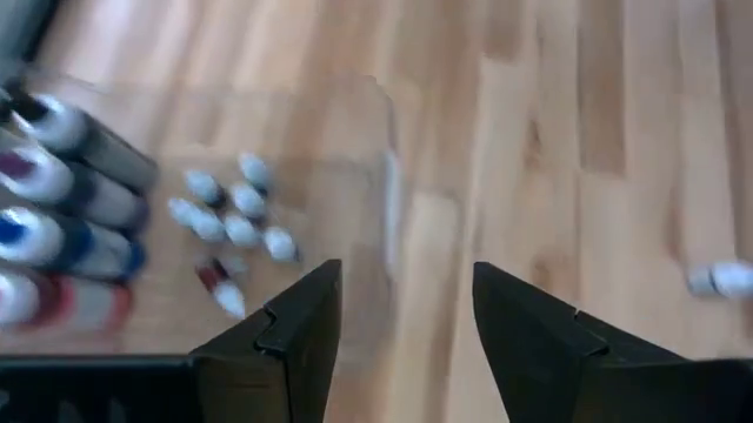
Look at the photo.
1. Does the TCP fall short of the small bottle near column 61, row 186 after 20 centimetres along its heading? Return a boolean.
false
2. gripper to the white cap near column 19, row 291 move?? left right up down fwd back
Use a full sentence.
Expressed in the hand's own frame, the displacement to the white cap near column 19, row 291 is 20.3 centimetres left, 5.2 centimetres down and 7.9 centimetres forward.
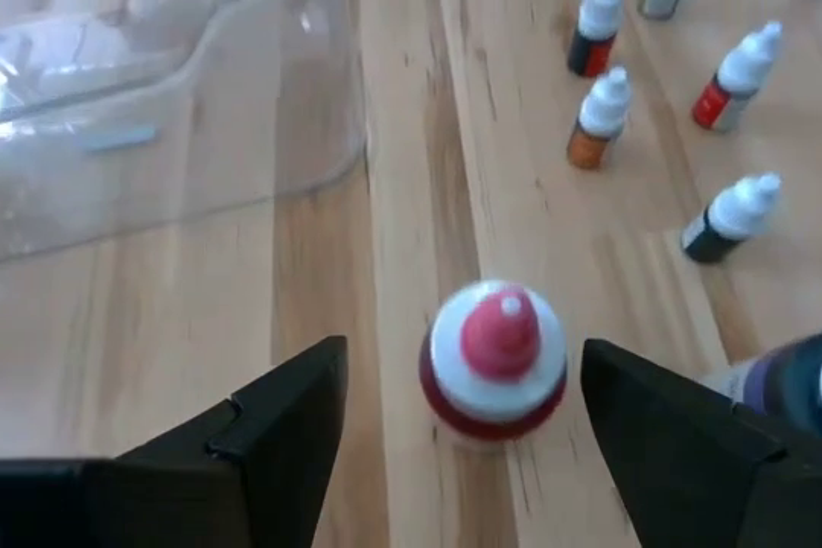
3. gripper to the pink-topped bottle near column 492, row 355 move?? left right up down fwd back
Use a full sentence.
Expressed in the hand's own frame, the displacement to the pink-topped bottle near column 492, row 355 is 0.1 centimetres right, 1.2 centimetres up and 1.9 centimetres back.
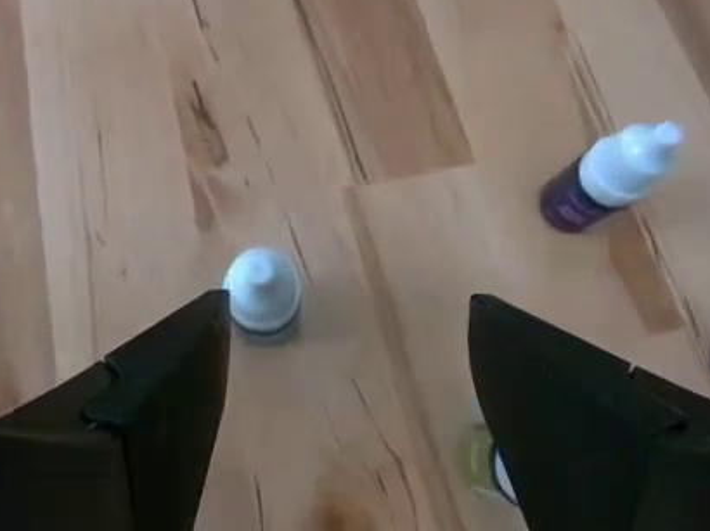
4. gripper to the small bottle near column 613, row 173 move?? left right up down fwd back
Use a full sentence.
Expressed in the hand's own frame, the displacement to the small bottle near column 613, row 173 is 6.6 centimetres right, 2.0 centimetres up and 4.0 centimetres forward.
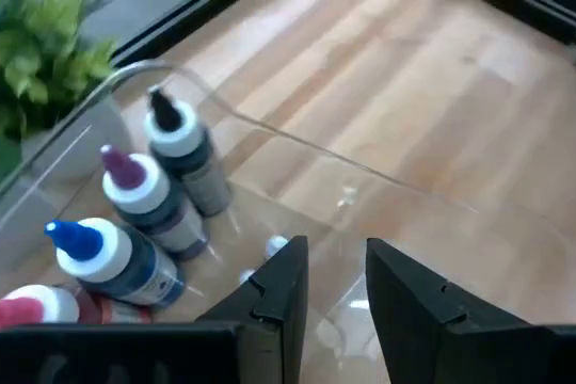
5. gripper to the white cap near column 60, row 305 move?? left right up down fwd back
Use a full sentence.
Expressed in the hand's own frame, the displacement to the white cap near column 60, row 305 is 11.5 centimetres left, 3.7 centimetres down and 2.2 centimetres forward.
